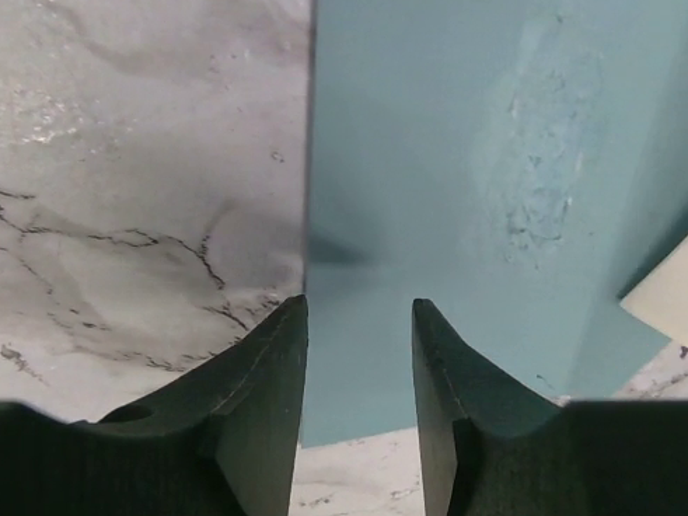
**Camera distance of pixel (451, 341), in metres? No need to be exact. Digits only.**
0.11

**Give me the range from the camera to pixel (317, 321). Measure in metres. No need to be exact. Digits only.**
0.17

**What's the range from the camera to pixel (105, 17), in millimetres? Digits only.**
115

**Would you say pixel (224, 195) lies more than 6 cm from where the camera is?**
yes

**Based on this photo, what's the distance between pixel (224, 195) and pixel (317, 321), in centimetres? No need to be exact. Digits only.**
5

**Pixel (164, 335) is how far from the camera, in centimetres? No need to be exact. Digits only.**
16

